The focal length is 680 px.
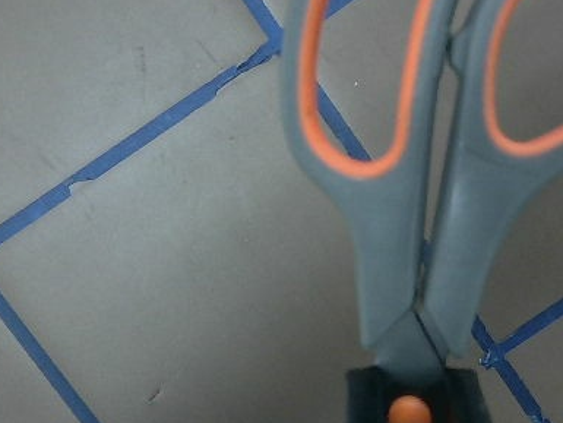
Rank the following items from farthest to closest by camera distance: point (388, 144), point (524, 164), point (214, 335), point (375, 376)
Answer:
point (214, 335) > point (388, 144) > point (375, 376) > point (524, 164)

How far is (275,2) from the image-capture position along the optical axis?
0.405 metres

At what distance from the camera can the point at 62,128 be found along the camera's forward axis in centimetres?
43.1

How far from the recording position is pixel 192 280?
438 mm

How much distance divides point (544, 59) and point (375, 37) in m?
0.105

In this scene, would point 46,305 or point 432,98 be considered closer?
point 432,98

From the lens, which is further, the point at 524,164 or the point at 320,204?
the point at 320,204

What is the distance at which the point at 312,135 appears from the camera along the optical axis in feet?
0.474

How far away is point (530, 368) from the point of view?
0.427 metres

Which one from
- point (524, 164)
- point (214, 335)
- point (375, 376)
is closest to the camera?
point (524, 164)

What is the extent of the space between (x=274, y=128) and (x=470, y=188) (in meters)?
0.289

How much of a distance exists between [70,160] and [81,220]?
0.038 m

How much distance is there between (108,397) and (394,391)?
342mm

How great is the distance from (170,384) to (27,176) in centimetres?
15.8

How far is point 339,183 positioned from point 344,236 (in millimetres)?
287

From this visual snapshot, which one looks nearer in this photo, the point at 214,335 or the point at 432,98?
the point at 432,98

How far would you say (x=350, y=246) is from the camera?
42.6 centimetres

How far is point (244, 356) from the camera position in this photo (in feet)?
1.455

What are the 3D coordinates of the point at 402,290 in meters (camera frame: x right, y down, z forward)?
(0.026, 0.017, 0.142)

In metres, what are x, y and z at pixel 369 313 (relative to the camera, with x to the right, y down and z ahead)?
(0.019, 0.022, 0.145)

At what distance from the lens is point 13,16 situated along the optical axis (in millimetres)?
422

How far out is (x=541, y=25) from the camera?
1.282ft

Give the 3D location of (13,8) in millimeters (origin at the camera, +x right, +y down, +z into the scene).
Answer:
(-160, -123, 422)
